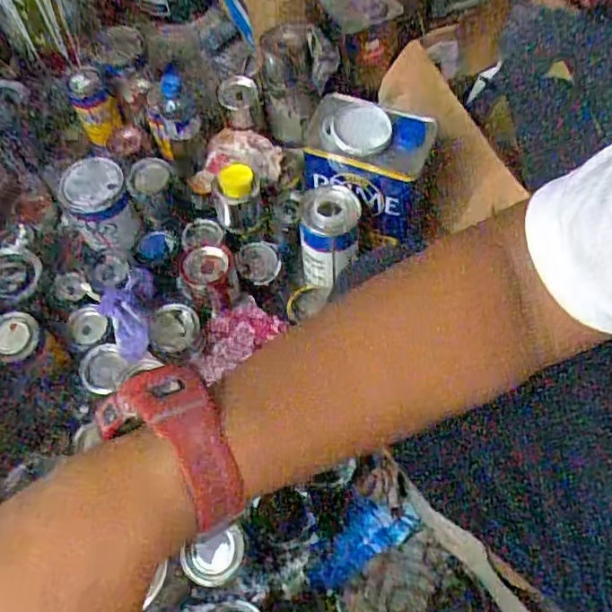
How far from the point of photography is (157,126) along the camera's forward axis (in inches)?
38.30

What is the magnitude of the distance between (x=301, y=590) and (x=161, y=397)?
586mm

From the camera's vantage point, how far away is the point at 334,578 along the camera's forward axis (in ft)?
2.460

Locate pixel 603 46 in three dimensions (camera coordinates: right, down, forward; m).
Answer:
(0.369, -0.322, 0.738)

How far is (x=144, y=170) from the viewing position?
0.896 metres

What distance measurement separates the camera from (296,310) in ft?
2.805

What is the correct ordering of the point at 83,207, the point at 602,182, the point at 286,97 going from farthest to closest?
1. the point at 286,97
2. the point at 83,207
3. the point at 602,182

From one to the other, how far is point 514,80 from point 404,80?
0.222m

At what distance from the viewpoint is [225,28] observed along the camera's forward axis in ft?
3.759

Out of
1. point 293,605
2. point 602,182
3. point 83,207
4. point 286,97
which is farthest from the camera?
point 286,97

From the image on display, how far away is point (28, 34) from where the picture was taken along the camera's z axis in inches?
42.07

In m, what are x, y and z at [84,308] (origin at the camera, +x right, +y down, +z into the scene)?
(-0.321, 0.003, 0.865)

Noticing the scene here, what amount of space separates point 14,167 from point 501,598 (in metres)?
0.956

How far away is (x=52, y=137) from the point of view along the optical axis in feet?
3.408

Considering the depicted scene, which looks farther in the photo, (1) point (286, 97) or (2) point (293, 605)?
(1) point (286, 97)

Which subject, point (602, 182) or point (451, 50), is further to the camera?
point (451, 50)

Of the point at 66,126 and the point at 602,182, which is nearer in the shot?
the point at 602,182

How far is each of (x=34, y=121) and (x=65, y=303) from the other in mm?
367

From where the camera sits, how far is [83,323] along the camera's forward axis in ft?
2.836

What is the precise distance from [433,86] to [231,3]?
400mm

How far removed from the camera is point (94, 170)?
2.870 ft

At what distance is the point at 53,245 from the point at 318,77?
1.675ft

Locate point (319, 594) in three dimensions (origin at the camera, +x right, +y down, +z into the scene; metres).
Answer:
(0.016, 0.360, 0.744)
